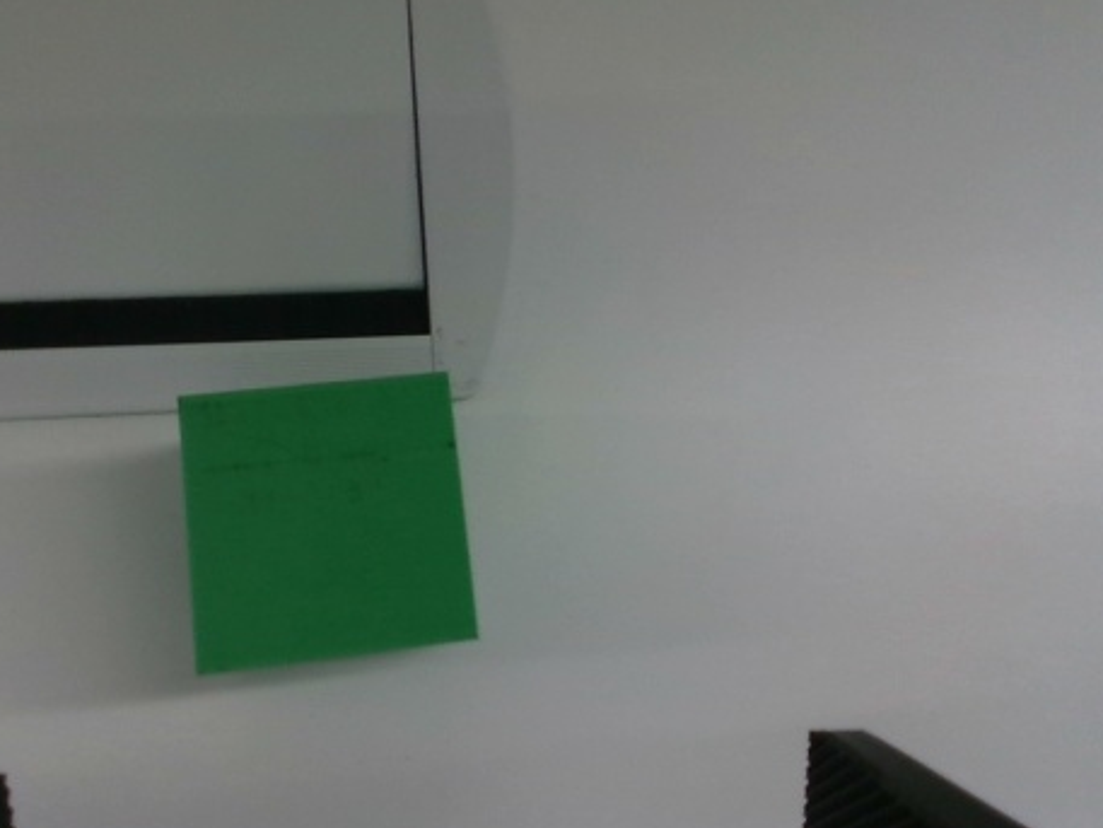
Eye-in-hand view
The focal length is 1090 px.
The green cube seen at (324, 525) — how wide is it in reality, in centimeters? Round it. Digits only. 5
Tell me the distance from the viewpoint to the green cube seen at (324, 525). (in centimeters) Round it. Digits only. 21
